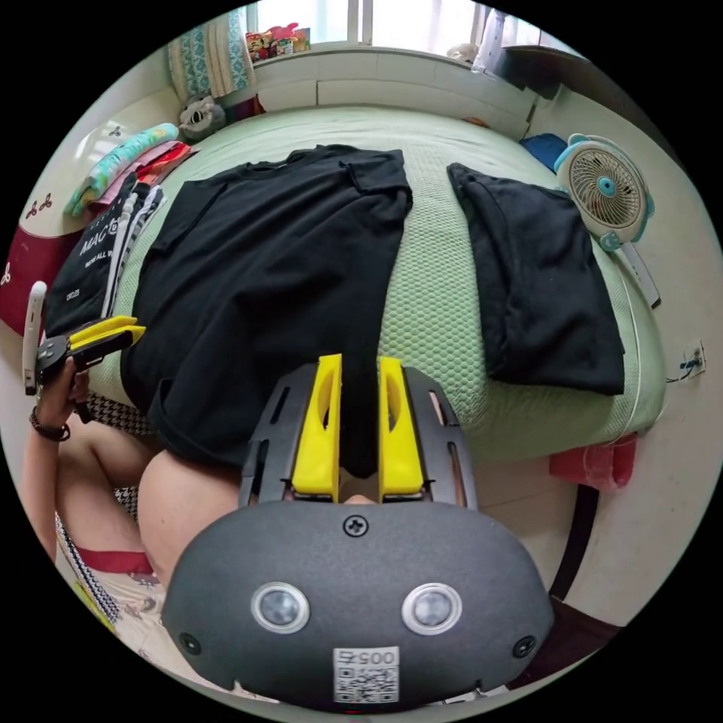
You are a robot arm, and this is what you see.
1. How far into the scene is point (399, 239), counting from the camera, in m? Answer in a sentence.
The distance from the camera to point (399, 239) is 0.201 m.
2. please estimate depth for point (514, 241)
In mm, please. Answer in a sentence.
In this image, the depth of point (514, 241) is roughly 163 mm.
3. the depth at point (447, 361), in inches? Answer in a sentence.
The depth of point (447, 361) is 6.6 in.
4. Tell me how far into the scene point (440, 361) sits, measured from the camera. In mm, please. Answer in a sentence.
In this image, the depth of point (440, 361) is roughly 169 mm.
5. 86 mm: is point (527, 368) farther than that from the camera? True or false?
True.
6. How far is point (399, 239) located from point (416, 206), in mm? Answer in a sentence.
A straight line from point (399, 239) to point (416, 206) would be 77 mm long.
